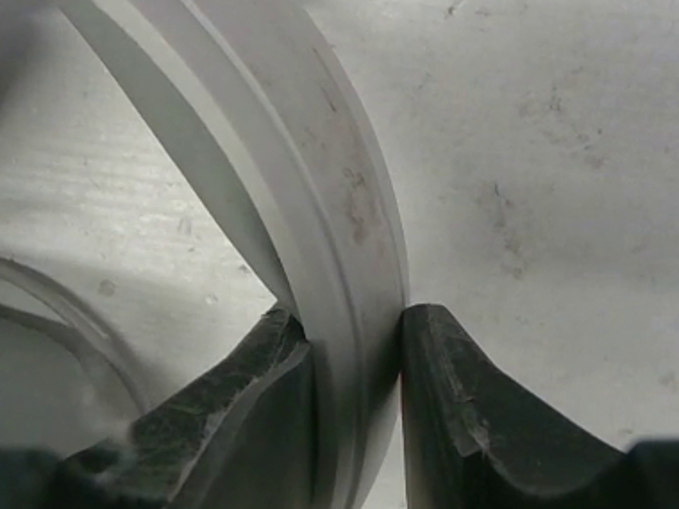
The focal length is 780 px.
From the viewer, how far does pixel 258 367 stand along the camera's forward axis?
0.347 ft

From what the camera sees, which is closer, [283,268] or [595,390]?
[283,268]

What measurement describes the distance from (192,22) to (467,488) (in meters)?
0.08

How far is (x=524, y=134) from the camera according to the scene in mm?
209

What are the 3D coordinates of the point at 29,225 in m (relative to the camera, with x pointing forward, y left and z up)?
(0.239, 0.094, 0.009)

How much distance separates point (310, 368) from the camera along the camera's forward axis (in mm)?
115

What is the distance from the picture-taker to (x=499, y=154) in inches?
8.35

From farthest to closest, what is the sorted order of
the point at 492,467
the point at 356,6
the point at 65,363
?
the point at 65,363 → the point at 356,6 → the point at 492,467

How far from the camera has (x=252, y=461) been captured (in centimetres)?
7.4

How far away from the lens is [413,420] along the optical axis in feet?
0.38

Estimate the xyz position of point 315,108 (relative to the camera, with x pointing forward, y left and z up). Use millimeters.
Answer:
(122, 4, 23)

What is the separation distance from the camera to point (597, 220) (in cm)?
21.4

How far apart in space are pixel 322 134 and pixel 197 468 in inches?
2.50

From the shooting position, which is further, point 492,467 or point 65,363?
point 65,363

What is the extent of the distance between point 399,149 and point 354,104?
0.266 ft

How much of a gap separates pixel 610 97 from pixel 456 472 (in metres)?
0.16

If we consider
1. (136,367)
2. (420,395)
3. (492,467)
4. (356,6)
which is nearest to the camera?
(492,467)

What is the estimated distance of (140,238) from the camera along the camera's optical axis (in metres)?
0.23

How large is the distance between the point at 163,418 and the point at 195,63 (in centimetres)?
5.0

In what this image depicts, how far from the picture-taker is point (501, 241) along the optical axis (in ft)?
0.72

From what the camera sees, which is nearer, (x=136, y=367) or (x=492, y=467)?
(x=492, y=467)

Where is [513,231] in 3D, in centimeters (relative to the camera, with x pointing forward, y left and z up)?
(21.8, -5.0, 0.7)

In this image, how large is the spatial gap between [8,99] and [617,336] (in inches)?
7.49
